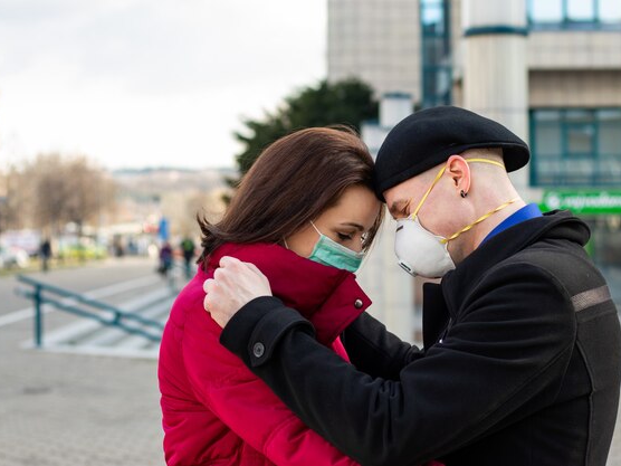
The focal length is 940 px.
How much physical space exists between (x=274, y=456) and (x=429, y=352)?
37cm

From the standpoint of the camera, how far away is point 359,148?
2147 millimetres

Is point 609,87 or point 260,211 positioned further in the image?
point 609,87

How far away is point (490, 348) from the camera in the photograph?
1.70m

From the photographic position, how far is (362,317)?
250cm

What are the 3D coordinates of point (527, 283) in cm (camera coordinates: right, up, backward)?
(40, -9, -172)

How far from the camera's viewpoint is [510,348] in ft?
5.55

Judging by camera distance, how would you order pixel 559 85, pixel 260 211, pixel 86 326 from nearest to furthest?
1. pixel 260 211
2. pixel 86 326
3. pixel 559 85

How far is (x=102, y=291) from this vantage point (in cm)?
3089

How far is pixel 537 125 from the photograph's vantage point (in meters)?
27.3

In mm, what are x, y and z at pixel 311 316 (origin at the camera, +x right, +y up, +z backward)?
(1, -183, -2049)

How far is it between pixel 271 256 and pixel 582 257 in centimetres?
65

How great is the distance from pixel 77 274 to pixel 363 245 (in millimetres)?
44161

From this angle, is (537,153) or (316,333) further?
(537,153)

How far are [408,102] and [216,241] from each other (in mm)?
10073

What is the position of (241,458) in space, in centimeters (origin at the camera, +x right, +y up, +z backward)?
(-14, -47, -197)

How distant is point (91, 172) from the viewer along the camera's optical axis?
74043 mm

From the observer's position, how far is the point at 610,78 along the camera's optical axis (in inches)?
1057

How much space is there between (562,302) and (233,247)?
29.5 inches

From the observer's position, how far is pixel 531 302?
1.71 metres

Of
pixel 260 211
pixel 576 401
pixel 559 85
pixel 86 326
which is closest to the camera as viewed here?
pixel 576 401

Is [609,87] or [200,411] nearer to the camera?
[200,411]

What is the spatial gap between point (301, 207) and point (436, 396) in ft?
1.86
